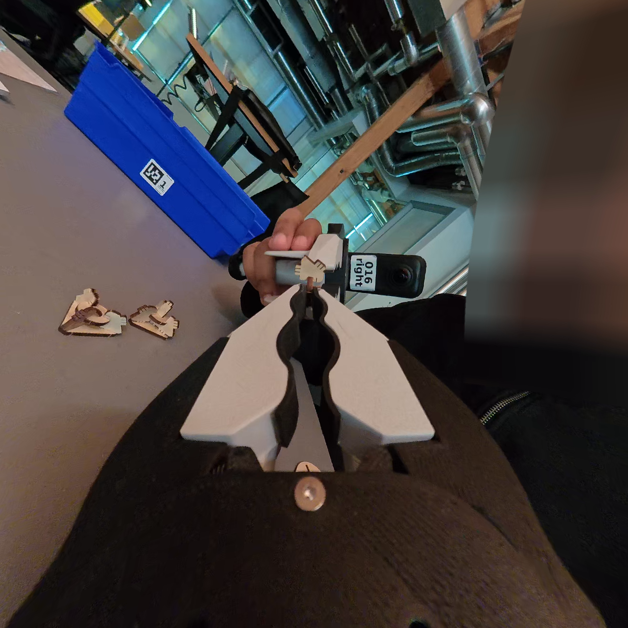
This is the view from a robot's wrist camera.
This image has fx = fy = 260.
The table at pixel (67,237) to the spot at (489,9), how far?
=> 12.5 ft.
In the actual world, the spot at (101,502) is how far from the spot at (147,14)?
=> 25.7 ft.
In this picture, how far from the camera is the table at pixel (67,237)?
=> 0.7 ft.
